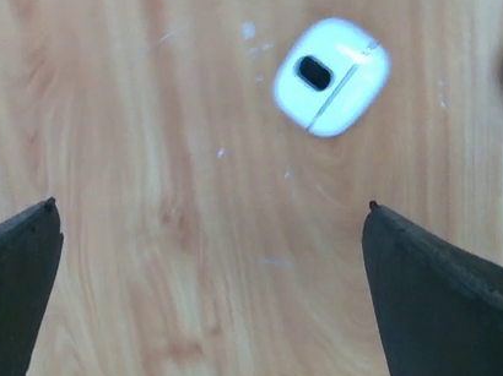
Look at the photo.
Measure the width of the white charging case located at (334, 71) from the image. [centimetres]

Looks like 4.5 centimetres.

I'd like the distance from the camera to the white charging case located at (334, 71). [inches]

9.8 inches or so.

